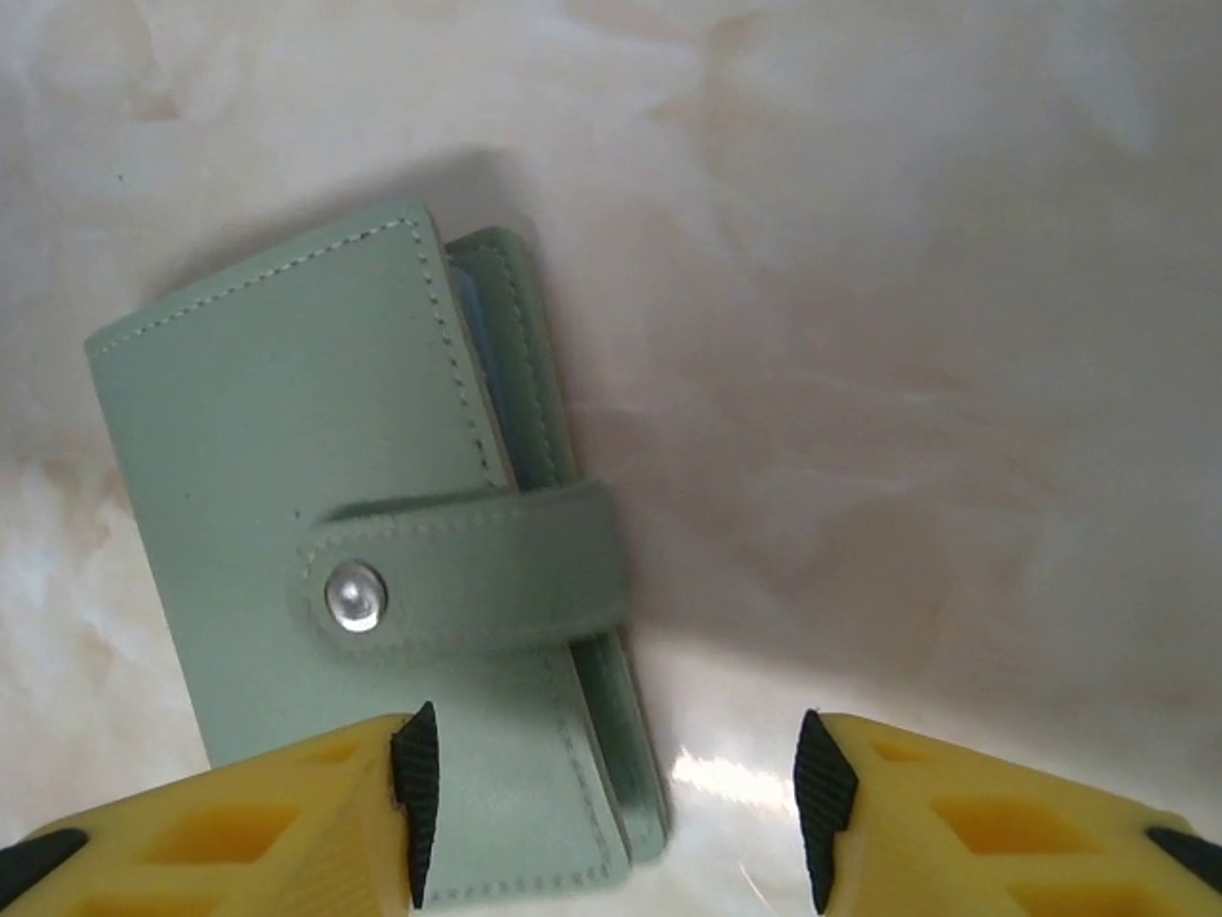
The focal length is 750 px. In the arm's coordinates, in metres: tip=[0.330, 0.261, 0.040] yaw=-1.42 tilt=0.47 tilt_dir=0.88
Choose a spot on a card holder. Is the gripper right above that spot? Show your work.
Card holder: pixel (316, 430)
Going straight down, the gripper lands at: (670, 673)
Error right in the image ~ -0.051 m
Error up in the image ~ 0.039 m
Image right, in the arm's axes = (cos(yaw), sin(yaw)) = (cos(-1.42), sin(-1.42)) = (0.150, -0.989)
Image up, in the arm's axes = (-sin(yaw), cos(yaw)) = (0.989, 0.150)
Move = error right * image right + error up * image up = -0.051 * (0.150, -0.989) + 0.039 * (0.989, 0.150) = (0.031, 0.056) m
Target = tip + move = (0.330, 0.261) + (0.031, 0.056) = (0.361, 0.317) m
Length of the move = sqrt(0.031**2 + 0.056**2) = 0.064 m
Lined up (within 0.02 m)? 0.064 >= 0.02, so no
